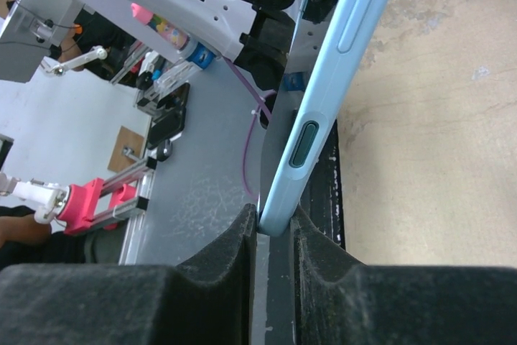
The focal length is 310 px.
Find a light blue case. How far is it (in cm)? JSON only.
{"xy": [356, 17], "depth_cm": 8.0}
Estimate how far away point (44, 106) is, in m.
2.416
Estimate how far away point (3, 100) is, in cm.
224.0
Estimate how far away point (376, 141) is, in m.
0.393
